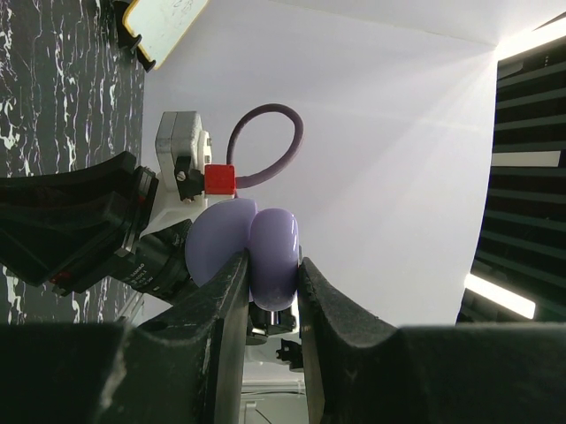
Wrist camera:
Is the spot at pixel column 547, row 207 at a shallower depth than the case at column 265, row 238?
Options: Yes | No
No
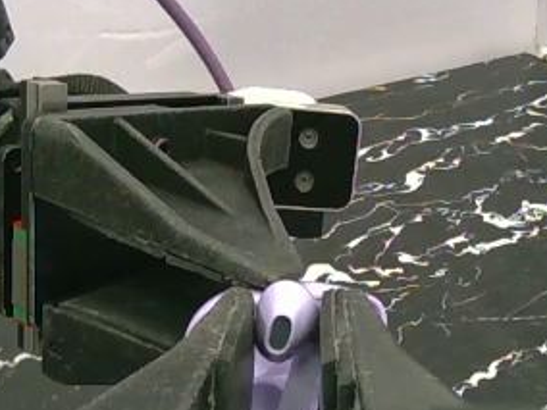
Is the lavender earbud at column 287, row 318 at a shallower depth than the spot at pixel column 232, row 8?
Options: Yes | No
Yes
